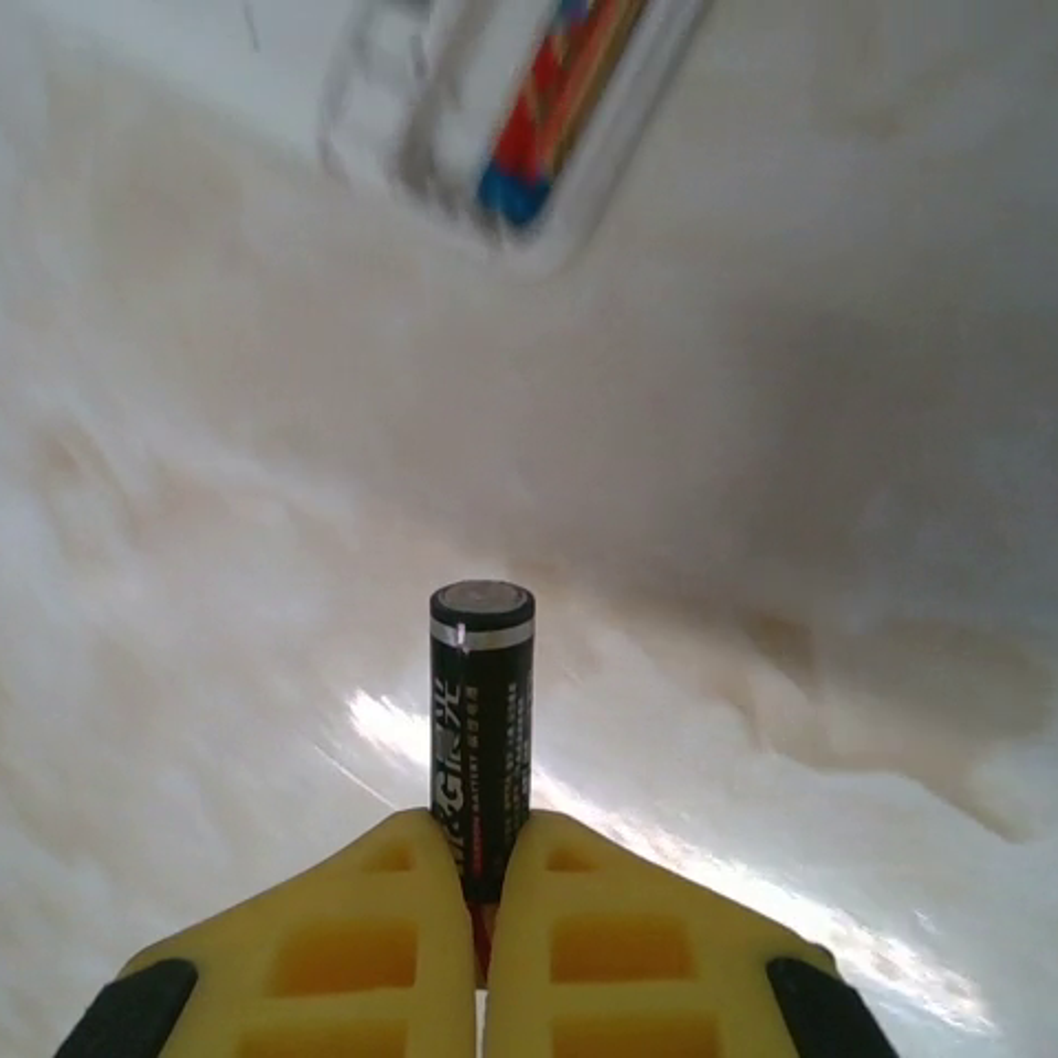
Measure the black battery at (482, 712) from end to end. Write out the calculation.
Real size ≈ 3.0 cm
Endpoints: (482, 580), (482, 904)
Apparent size = 904 - 580 = 324 px
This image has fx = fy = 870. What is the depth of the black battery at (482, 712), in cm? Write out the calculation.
Distance from the camera = focal length × real size / apparent size = 870 × 3.0 / 324 = 8.1 cm
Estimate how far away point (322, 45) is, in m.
0.133
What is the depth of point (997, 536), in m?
0.112
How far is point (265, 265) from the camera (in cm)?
14.3
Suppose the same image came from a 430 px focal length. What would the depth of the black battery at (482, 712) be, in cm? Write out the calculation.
Distance from the camera = focal length × real size / apparent size = 430 × 3.0 / 324 = 4.0 cm
